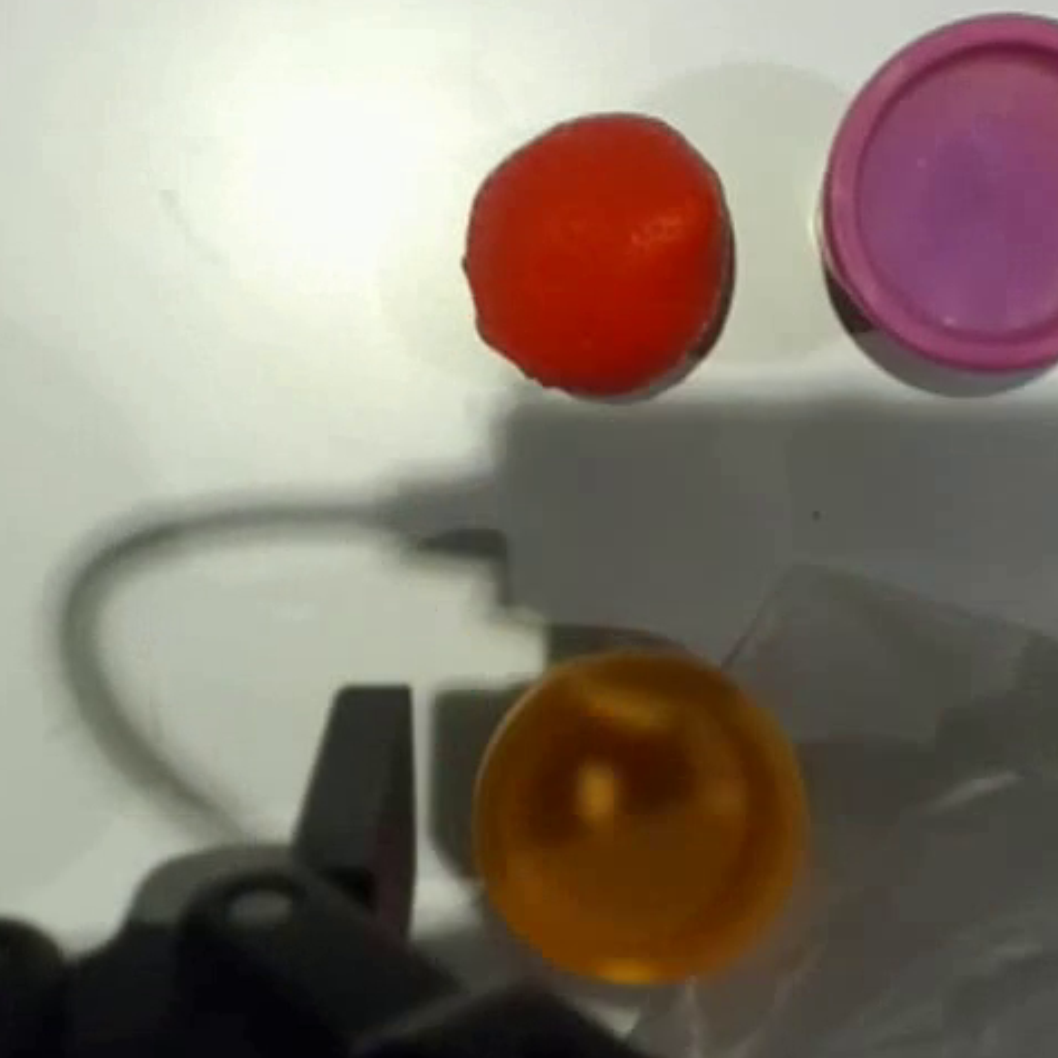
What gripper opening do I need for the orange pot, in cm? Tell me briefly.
It measures about 5 cm.
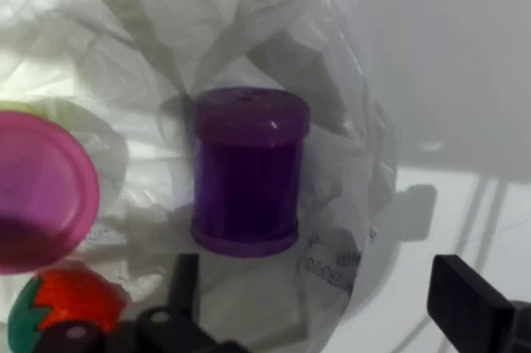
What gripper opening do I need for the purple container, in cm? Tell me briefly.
It measures about 4 cm.
